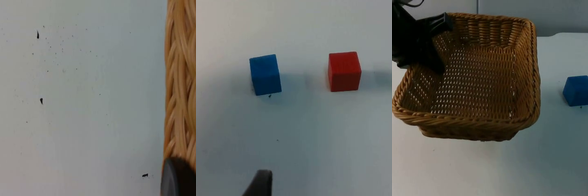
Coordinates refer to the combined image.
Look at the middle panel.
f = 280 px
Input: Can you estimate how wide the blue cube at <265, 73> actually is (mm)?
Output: 48 millimeters
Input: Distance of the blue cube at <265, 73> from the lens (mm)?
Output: 487 millimeters
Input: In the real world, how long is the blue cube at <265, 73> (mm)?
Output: 68 millimeters
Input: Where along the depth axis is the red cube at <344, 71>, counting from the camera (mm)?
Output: 474 millimeters
